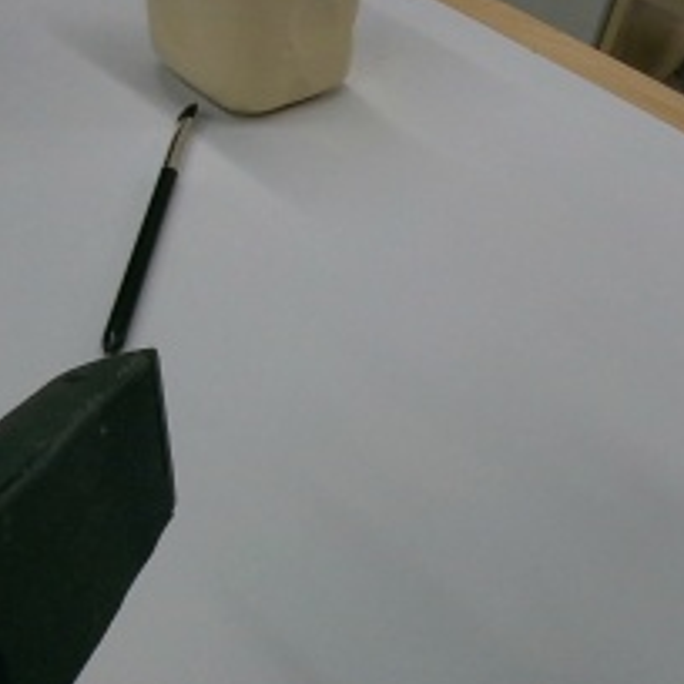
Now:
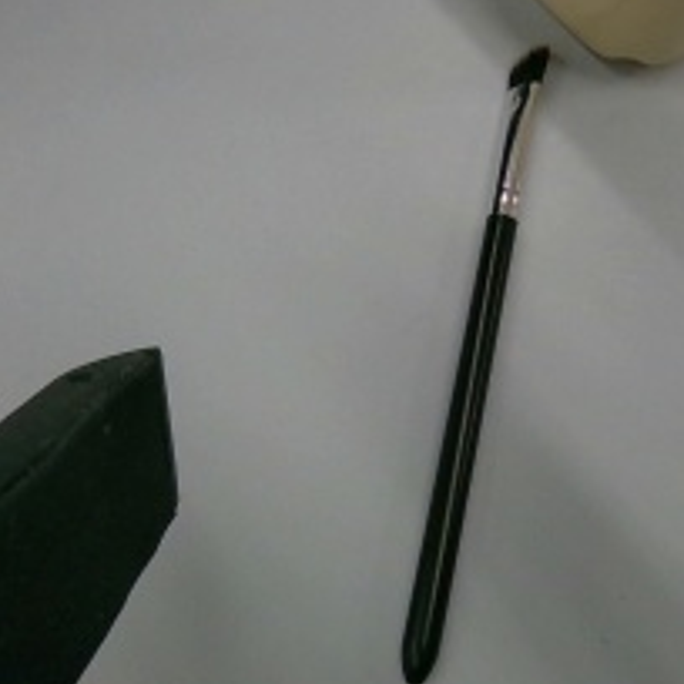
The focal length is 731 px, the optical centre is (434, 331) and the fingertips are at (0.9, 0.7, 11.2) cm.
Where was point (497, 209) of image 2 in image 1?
[164, 169]
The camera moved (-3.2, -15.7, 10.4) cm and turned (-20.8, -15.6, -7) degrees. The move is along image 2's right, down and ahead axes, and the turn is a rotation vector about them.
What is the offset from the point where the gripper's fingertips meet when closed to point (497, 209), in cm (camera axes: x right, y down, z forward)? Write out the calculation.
Same point in image 1: (164, 169)
Lens distortion: small
With the camera's turn undone = (164, 169) rotated by (20.8, 15.6, 7) degrees = (391, -153)
Disparity in y = -153 − 209 = -362 px
Pixels from centre = -153 − 331 = -484 px
Depth = (focal length × move down − pixels from centre × move ahead) / disparity = (731 × (-15.7) − (-484) × 10.4) / (-362) = (-11476.7 − (-5033.6)) / (-362) = -6443.1 / (-362) = 17.8 cm
Right of the camera = (x − centre x) × depth / focal length = (497 − 434) × 17.8 / 731 = 1.5 cm
Down from the camera = (y − centre y) × depth / focal length = (209 − 331) × 17.8 / 731 = -3.0 cm
Offset = (right, down, depth) − fingertips = (1.5, -3.0, 17.8) − (0.9, 0.7, 11.2) = (0.6, -3.7, 6.6) cm
If I closed now, would that point be between the fingertips? no
